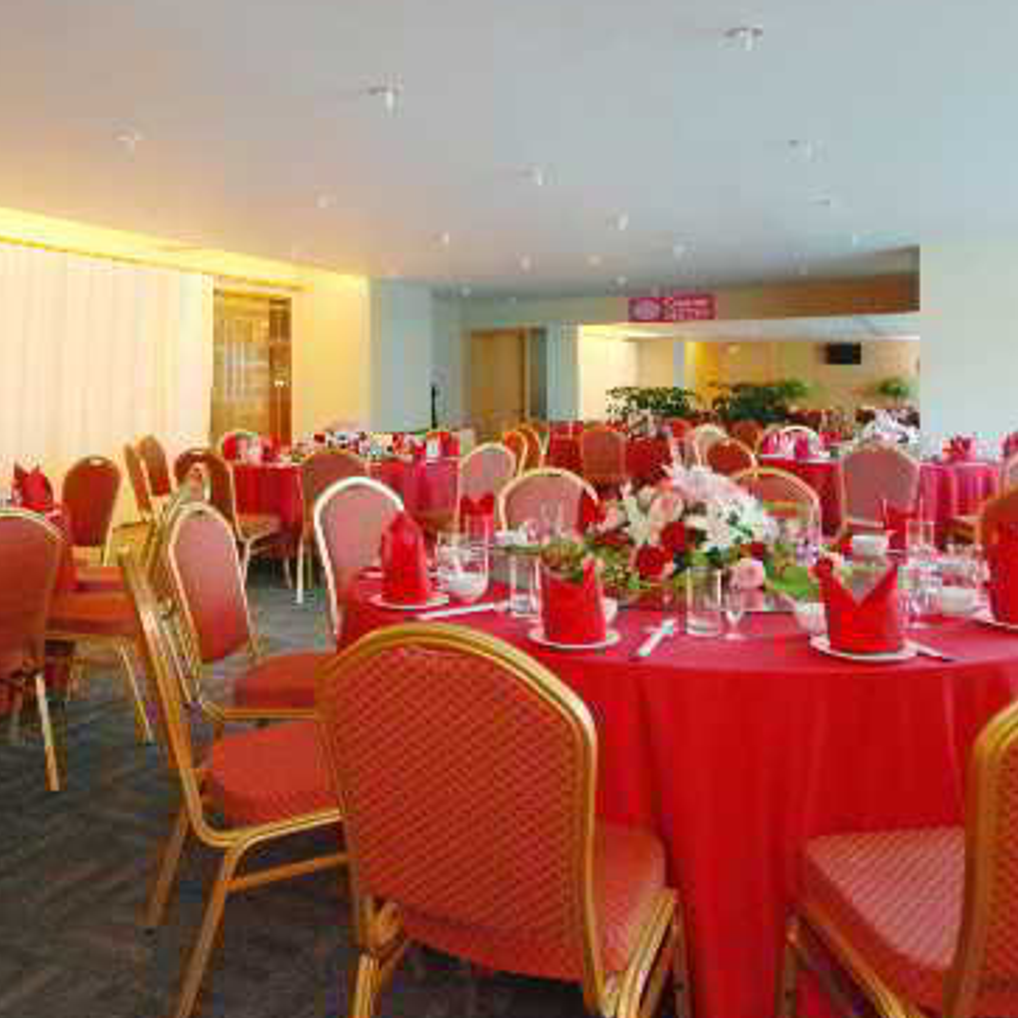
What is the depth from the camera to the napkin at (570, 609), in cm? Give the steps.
Edge pixels: (581, 561), (581, 648)
True size parallel to the image plane ≈ 18.9 cm
Size in the image = 648 − 561 = 87 px
Focal length ≈ 940 px
Distance from the camera = focal length × true size ÷ size in the image = 940 × 18.9 ÷ 87 = 204.2 cm
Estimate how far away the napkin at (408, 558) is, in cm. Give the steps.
Edge pixels: (403, 512), (406, 606)
True size parallel to the image plane ≈ 23.3 cm
Size in the image = √((406 − 403)² + (606 − 512)²) = 94 px
Distance from the camera = focal length × true size ÷ size in the image = 940 × 23.3 ÷ 94 = 233.0 cm
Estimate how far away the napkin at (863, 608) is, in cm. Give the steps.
Edge pixels: (889, 560), (888, 655)
True size parallel to the image plane ≈ 19.2 cm
Size in the image = √((889 − 888)² + (655 − 560)²) = 95 px
Distance from the camera = focal length × true size ÷ size in the image = 940 × 19.2 ÷ 95 = 190.0 cm
